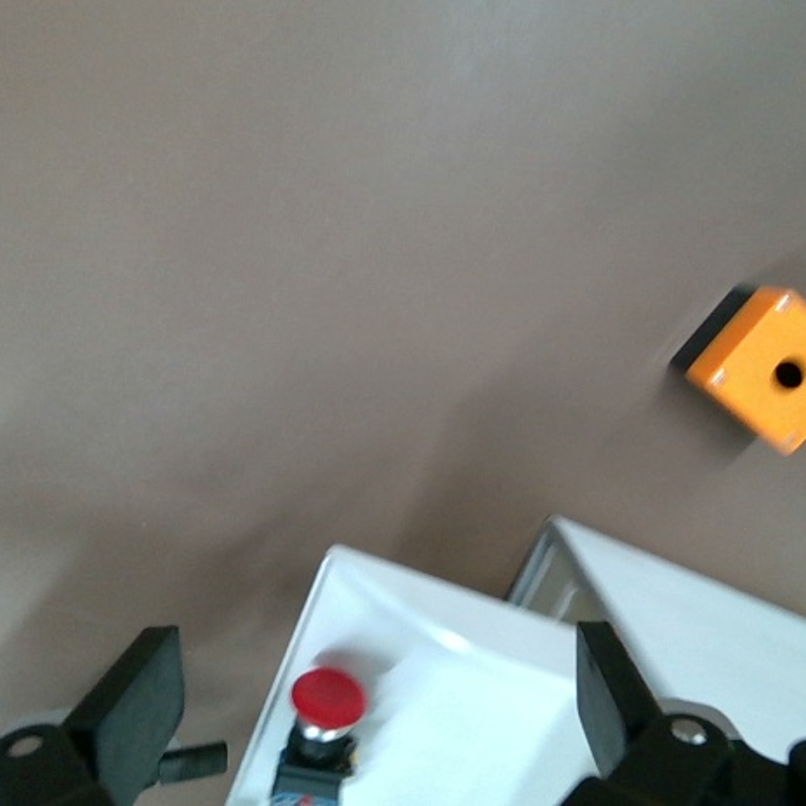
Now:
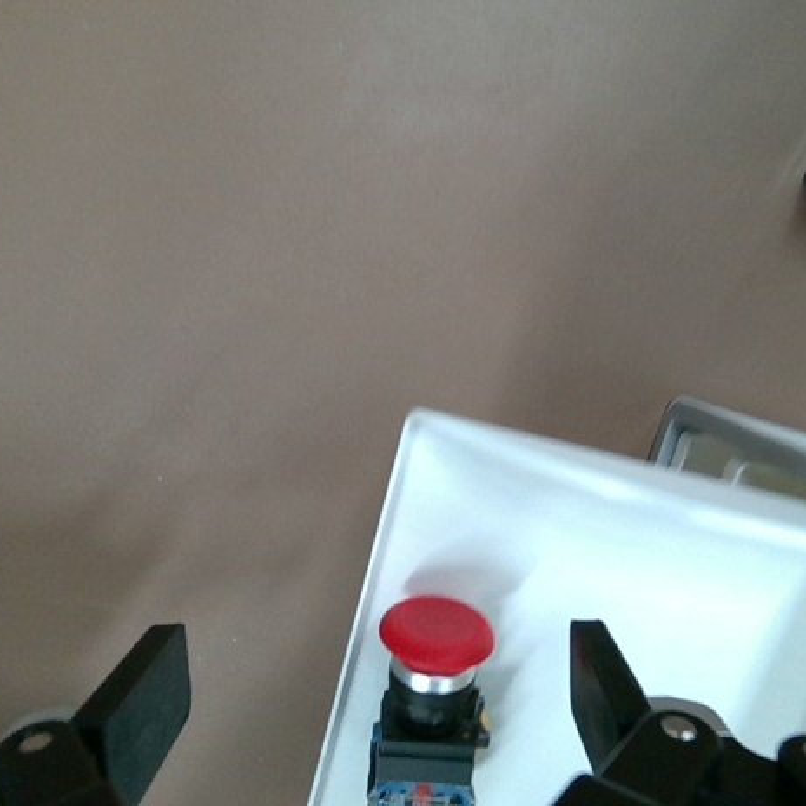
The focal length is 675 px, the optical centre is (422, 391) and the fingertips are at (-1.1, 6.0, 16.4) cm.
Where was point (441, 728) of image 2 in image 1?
[322, 761]
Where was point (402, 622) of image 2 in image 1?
[306, 689]
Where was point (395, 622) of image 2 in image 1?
[301, 689]
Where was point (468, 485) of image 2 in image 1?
[364, 601]
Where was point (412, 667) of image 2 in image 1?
[308, 721]
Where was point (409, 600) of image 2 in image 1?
[314, 671]
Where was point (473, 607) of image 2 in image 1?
[356, 681]
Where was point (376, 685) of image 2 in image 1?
[285, 723]
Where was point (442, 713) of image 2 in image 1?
[324, 752]
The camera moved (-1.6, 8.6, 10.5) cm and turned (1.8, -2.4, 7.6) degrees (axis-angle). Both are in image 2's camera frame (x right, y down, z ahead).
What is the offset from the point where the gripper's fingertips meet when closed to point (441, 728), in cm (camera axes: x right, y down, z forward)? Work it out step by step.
Match in image 1: (322, 761)
Lens distortion: small
Corrected for the turn = (322, 761) rotated by (-1.8, 2.4, -7.6) degrees = (401, 796)
Shift in y = 796 - 728 = 68 px
Pixels from centre = 796 - 391 = 405 px
Depth = (focal length · move down - pixels from centre · move ahead) / shift = (675 · 8.6 - 405 · 10.5) / 68 = (5805 - 4252.5) / 68 = 1552.5 / 68 = 22.8 cm
Right of the camera = (x - centre x) · depth / focal length = (441 - 422) · 22.8 / 675 = 0.6 cm
Down from the camera = (y - centre y) · depth / focal length = (728 - 391) · 22.8 / 675 = 11.4 cm
From the fingertips = (right, down, depth) - fingertips = (0.6, 11.4, 22.8) - (-1.1, 6.0, 16.4) = (1.7, 5.4, 6.4) cm
Between the fingers? no
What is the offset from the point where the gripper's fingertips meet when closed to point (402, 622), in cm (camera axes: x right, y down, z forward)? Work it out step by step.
Match in image 1: (306, 689)
Lens distortion: small
Corrected for the turn = (306, 689) rotated by (-1.8, 2.4, -7.6) degrees = (375, 724)
Shift in y = 724 - 622 = 102 px
Pixels from centre = 724 - 391 = 333 px
Depth = (focal length · move down - pixels from centre · move ahead) / shift = (675 · 8.6 - 333 · 10.5) / 102 = (5805 - 3496.5) / 102 = 2308.5 / 102 = 22.6 cm
Right of the camera = (x - centre x) · depth / focal length = (402 - 422) · 22.6 / 675 = -0.7 cm
Down from the camera = (y - centre y) · depth / focal length = (622 - 391) · 22.6 / 675 = 7.7 cm
From the fingertips = (right, down, depth) - fingertips = (-0.7, 7.7, 22.6) - (-1.1, 6.0, 16.4) = (0.4, 1.7, 6.2) cm
Between the fingers? no
